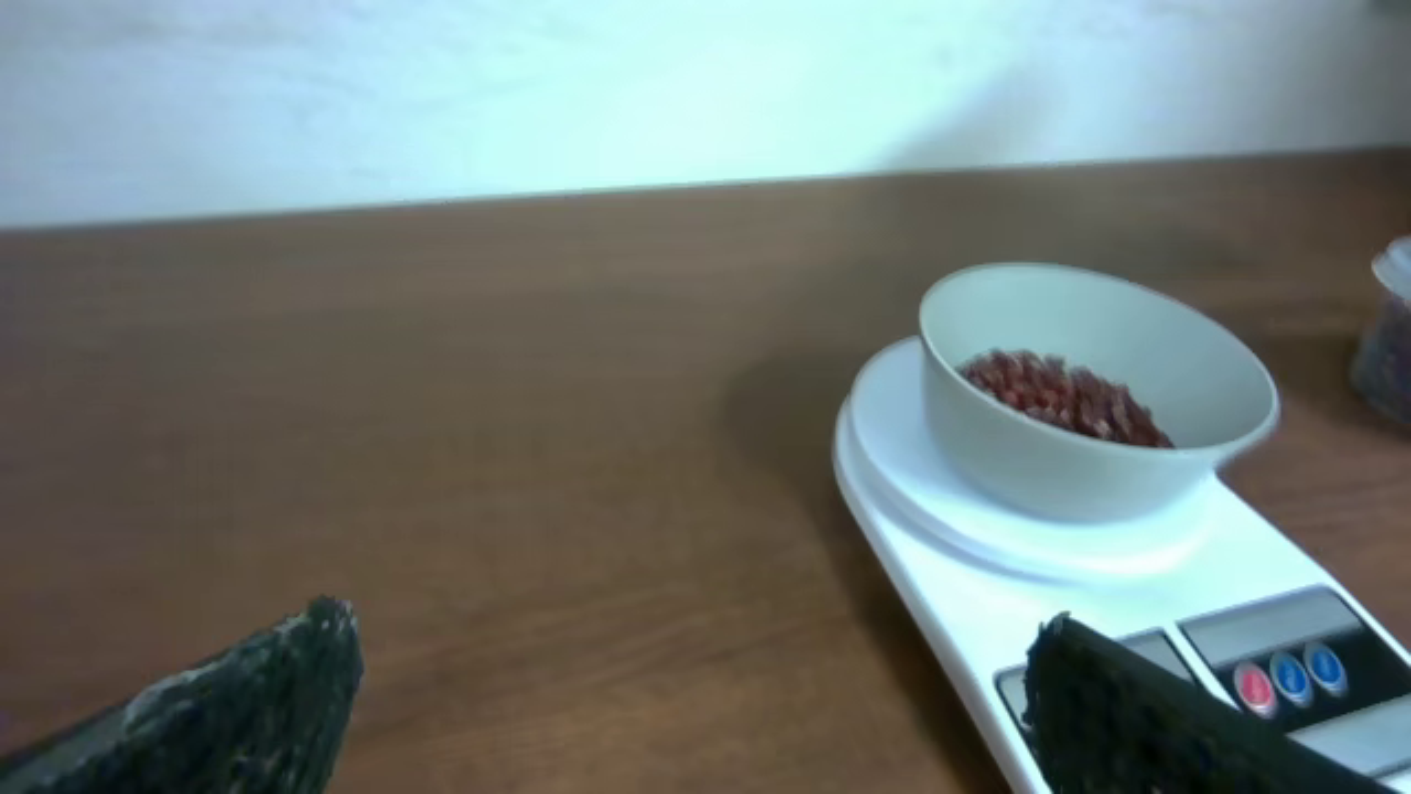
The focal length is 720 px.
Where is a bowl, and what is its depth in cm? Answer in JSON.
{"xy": [1054, 309], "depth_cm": 31.0}
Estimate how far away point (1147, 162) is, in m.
0.685
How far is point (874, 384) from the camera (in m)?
0.317
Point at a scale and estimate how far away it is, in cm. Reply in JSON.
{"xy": [1187, 581], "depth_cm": 25.1}
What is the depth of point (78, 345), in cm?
38.6
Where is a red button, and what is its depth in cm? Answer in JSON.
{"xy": [1251, 680], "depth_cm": 22.7}
